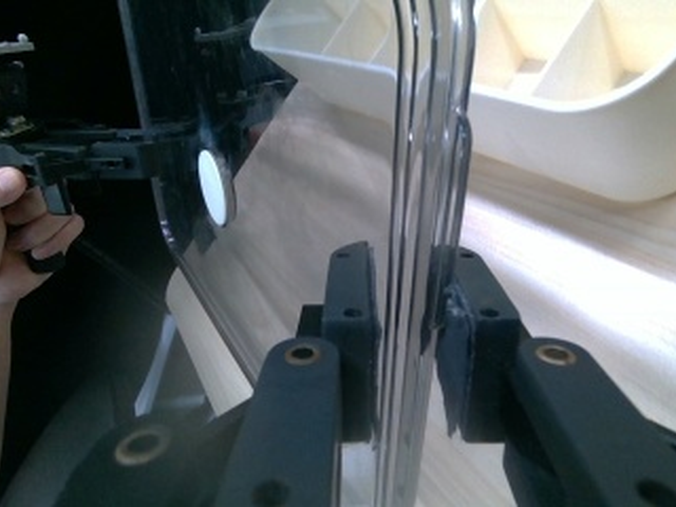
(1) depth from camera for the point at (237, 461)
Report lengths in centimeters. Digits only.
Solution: 5.1
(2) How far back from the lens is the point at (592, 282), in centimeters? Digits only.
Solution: 17.9
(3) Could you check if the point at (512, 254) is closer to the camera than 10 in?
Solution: Yes.
